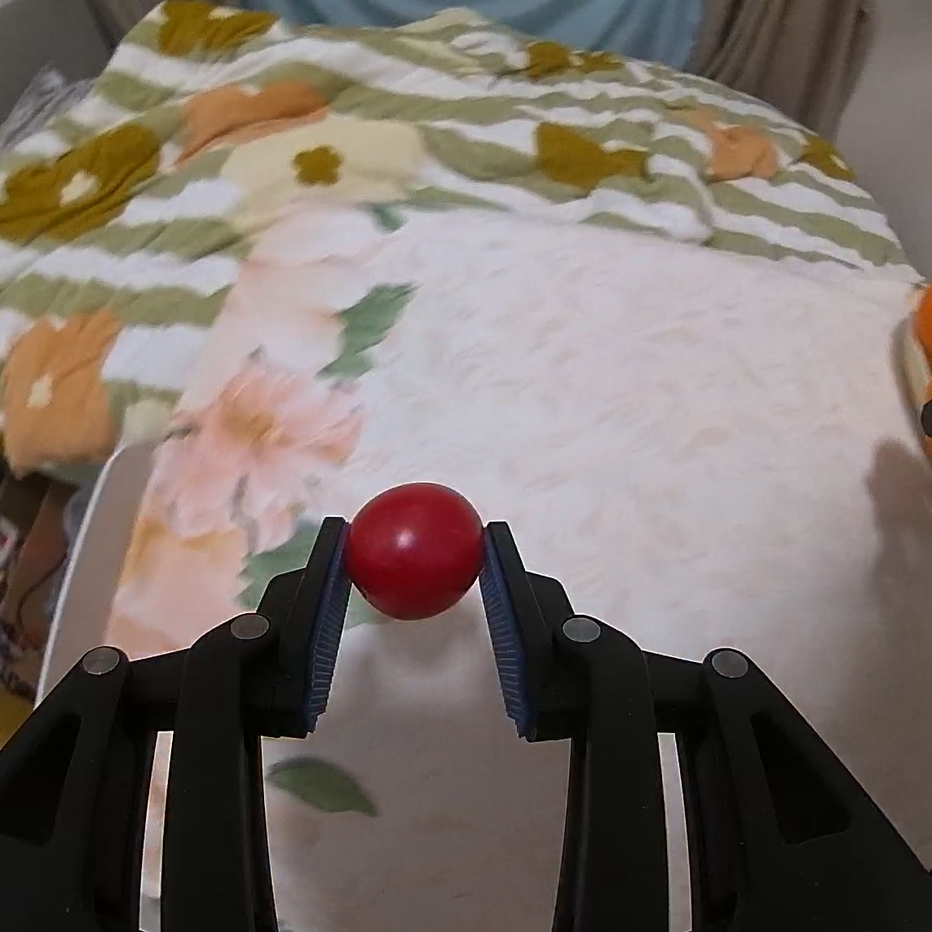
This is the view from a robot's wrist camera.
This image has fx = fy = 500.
The distance from the camera to the green-striped quilt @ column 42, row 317 comes out to 0.534 m.
The small red fruit @ column 413, row 553 is roughly 0.032 m across.
The camera sees the small red fruit @ column 413, row 553 at a depth of 0.103 m.
